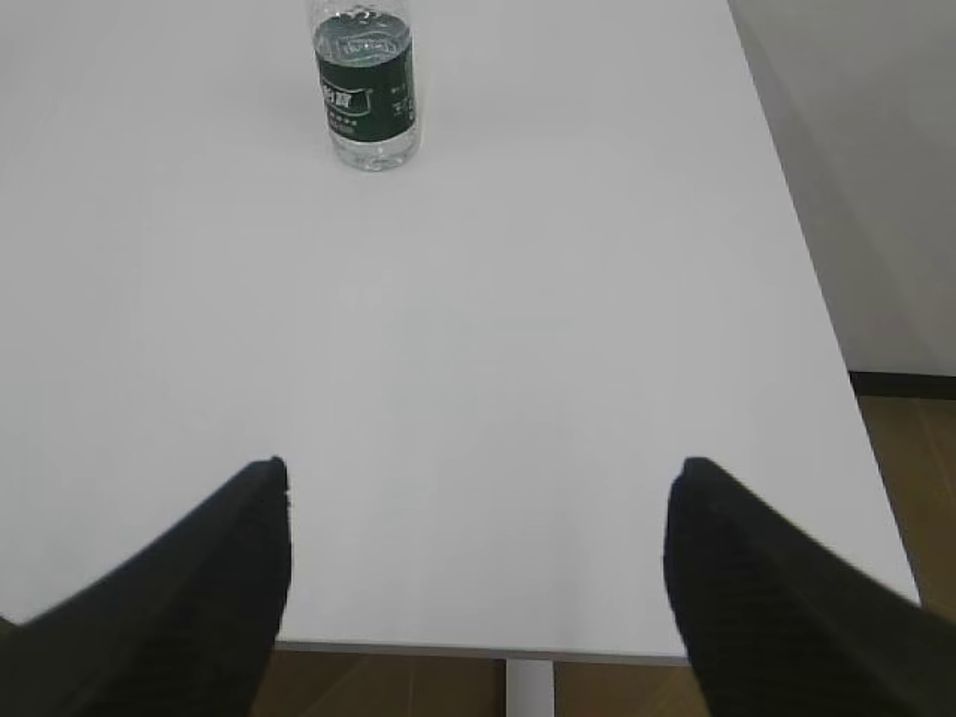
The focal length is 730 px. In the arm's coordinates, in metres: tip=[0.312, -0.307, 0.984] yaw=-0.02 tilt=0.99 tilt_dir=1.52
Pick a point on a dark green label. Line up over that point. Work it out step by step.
Dark green label: at (369, 100)
Where the gripper would land: (442, 674)
Offset right in the image ≈ -0.047 m
Offset up in the image ≈ 0.308 m
Image right, in the arm's axes = (cos(yaw), sin(yaw)) = (cos(-0.02), sin(-0.02)) = (1.000, -0.020)
Image up, in the arm's axes = (-sin(yaw), cos(yaw)) = (0.020, 1.000)
Move = offset right * image right + offset up * image up = -0.047 * (1.000, -0.020) + 0.308 * (0.020, 1.000) = (-0.041, 0.309) m
Goal = tip + move = (0.312, -0.307) + (-0.041, 0.309) = (0.271, 0.002) m
Length of the move = sqrt((-0.041)^2 + 0.309^2) = 0.312 m
Lined up already (within 0.02 m)? 0.312 >= 0.02, so no
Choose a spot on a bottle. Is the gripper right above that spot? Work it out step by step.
Bottle: at (363, 41)
Where the gripper would land: (442, 674)
Offset right in the image ≈ -0.049 m
Offset up in the image ≈ 0.317 m
Image right, in the arm's axes = (cos(yaw), sin(yaw)) = (cos(-0.02), sin(-0.02)) = (1.000, -0.020)
Image up, in the arm's axes = (-sin(yaw), cos(yaw)) = (0.020, 1.000)
Move = offset right * image right + offset up * image up = -0.049 * (1.000, -0.020) + 0.317 * (0.020, 1.000) = (-0.043, 0.318) m
Goal = tip + move = (0.312, -0.307) + (-0.043, 0.318) = (0.269, 0.011) m
Length of the move = sqrt((-0.043)^2 + 0.318^2) = 0.321 m
Lined up (within 0.02 m)? 0.321 >= 0.02, so no
